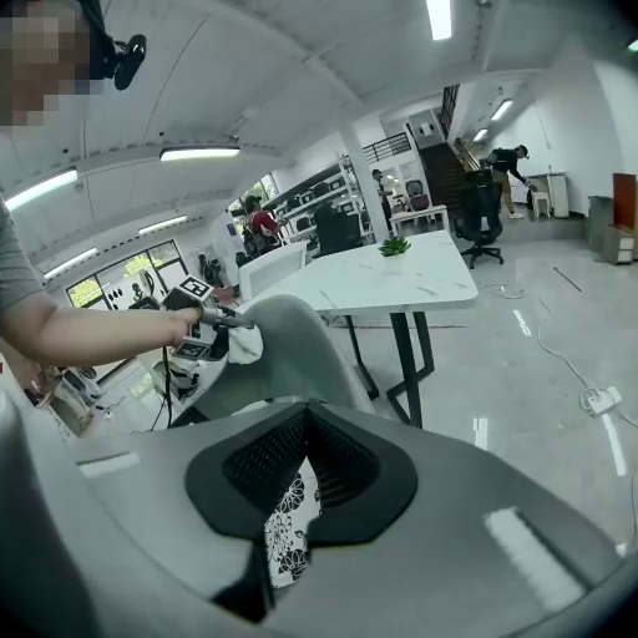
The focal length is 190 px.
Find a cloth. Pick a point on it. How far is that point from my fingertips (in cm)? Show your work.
Where the fingertips would meet: at (297, 399), depth ≈ 10.7 cm
Cloth: at (243, 347), depth ≈ 37.8 cm
Ahead = object depth - fingertip depth = 37.8 - 10.7 = 27.1 cm
Right of the fingertips ≈ -13.1 cm
Down from the fingertips ≈ 2.2 cm
Distance = √(ahead² + right² + down²) = √(27.1² + (-13.1)² + 2.2²) = 30.2 cm
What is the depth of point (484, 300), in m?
1.28
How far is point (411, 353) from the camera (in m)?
0.51
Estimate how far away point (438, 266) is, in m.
0.37
